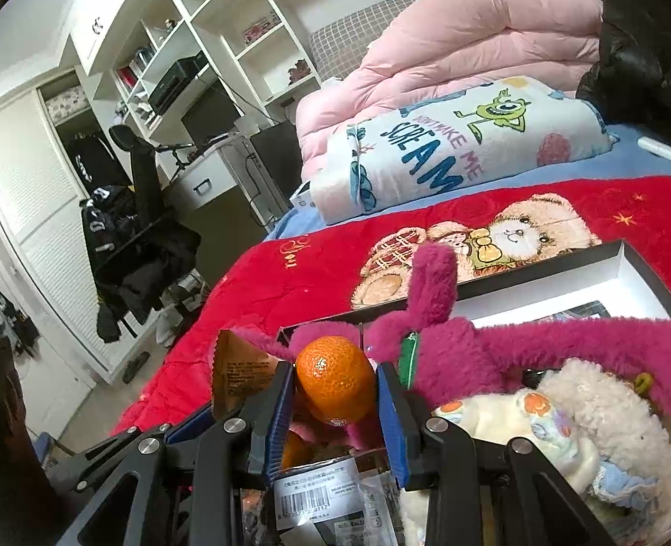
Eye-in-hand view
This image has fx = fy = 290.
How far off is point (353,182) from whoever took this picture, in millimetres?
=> 486 mm
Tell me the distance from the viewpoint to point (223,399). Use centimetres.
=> 13.4 cm
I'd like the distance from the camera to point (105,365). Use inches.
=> 59.7 in
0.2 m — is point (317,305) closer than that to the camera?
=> no
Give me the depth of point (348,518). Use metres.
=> 0.092 m
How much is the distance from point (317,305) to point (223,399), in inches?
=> 8.0 in
